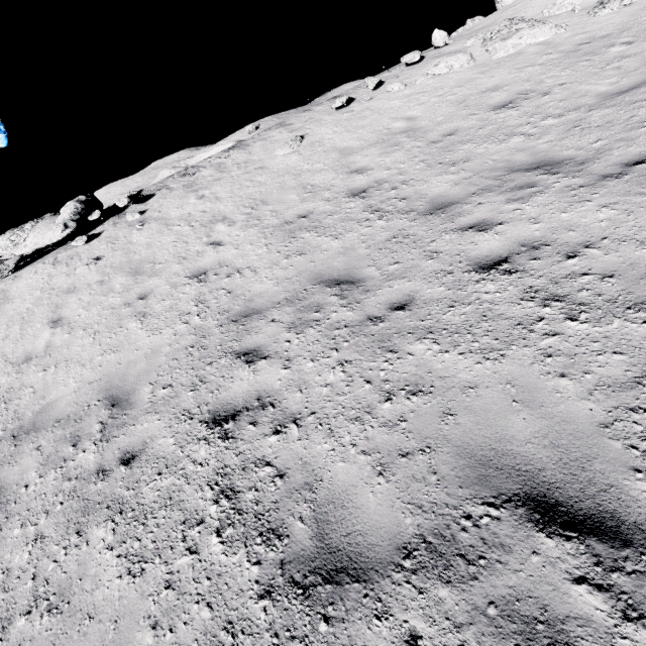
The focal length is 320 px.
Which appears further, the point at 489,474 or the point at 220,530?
the point at 220,530

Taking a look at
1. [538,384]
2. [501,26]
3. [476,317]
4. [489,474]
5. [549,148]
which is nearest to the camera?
[489,474]

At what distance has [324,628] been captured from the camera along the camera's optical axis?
2242 mm

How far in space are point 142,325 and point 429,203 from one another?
6288 mm

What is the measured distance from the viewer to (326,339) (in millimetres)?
4523

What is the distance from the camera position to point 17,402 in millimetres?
6102

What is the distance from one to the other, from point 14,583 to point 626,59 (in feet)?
44.3

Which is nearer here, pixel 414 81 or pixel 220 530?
pixel 220 530

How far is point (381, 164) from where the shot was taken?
26.7 feet

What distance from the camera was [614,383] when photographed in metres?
2.74

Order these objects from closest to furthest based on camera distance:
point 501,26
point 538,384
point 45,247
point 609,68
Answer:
point 538,384 → point 609,68 → point 501,26 → point 45,247

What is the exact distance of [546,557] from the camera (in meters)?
2.09

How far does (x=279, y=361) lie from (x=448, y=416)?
2.34 metres

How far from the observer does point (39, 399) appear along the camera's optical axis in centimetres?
600

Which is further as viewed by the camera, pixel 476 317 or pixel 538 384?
pixel 476 317

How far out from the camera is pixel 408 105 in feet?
32.3

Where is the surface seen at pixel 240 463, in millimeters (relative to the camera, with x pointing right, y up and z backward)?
(-902, -1544, -3541)

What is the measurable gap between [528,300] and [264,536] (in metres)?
3.73

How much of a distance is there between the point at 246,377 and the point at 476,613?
3.40m

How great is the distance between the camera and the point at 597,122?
5941mm

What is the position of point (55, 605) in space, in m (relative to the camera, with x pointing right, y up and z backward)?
(-2.59, -2.73, -3.13)

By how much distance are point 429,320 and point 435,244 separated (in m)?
1.79

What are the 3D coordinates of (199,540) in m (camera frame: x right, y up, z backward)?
(-1.18, -2.08, -3.08)
